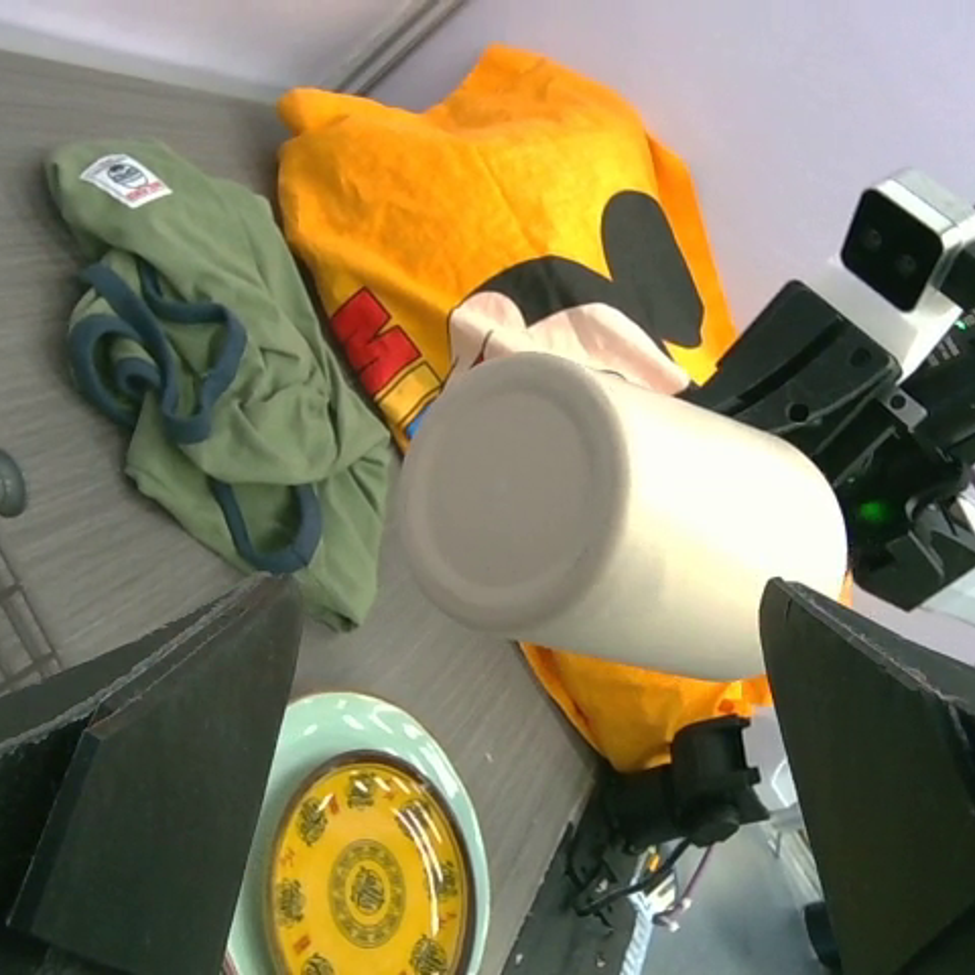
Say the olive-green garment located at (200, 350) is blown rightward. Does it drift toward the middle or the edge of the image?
The middle.

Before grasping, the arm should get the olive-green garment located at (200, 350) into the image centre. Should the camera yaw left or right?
Left.

